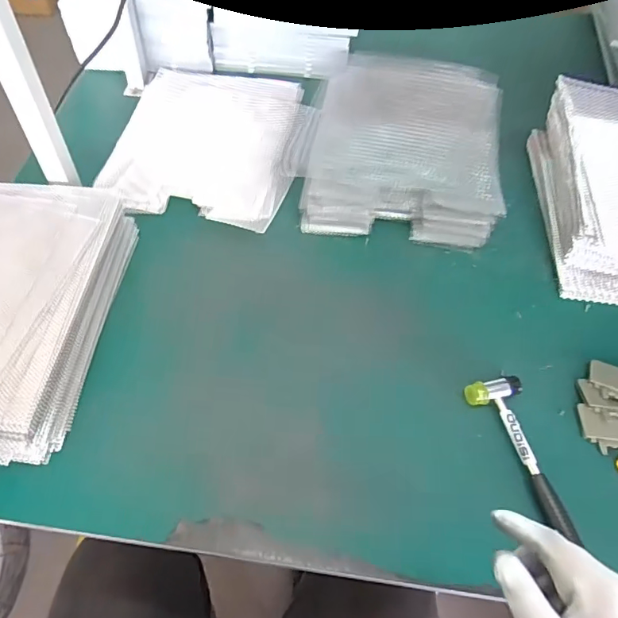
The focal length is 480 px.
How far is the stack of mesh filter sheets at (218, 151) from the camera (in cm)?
79.9
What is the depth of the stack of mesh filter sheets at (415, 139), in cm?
77.1
